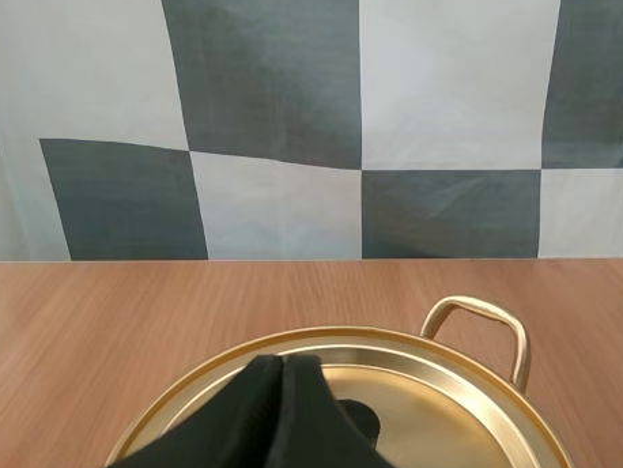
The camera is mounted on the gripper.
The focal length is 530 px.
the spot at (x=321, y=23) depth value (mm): 420
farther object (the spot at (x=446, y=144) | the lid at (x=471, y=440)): spot at (x=446, y=144)
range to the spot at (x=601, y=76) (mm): 416
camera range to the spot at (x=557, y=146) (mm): 436
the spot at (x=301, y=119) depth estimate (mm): 446
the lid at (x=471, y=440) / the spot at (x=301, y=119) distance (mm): 305
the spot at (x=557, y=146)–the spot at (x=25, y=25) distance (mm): 463
